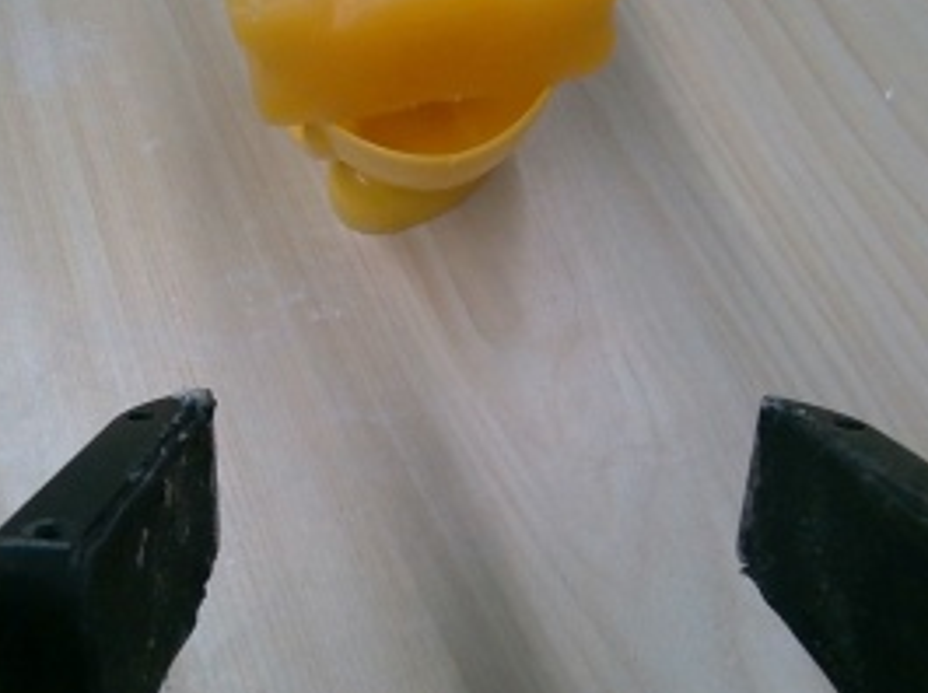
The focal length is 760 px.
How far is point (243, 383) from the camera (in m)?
0.193
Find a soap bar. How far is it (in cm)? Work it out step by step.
Position in the image: (376, 40)
Edges: (239, 42), (611, 42)
Size in pixels = 611 − 239 = 372 px
Physical size ≈ 6.9 cm
Depth = focal length × physical size ÷ size in pixels = 760 × 6.9 ÷ 372 = 14.1 cm
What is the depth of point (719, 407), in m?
0.187
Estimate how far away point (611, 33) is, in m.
0.143
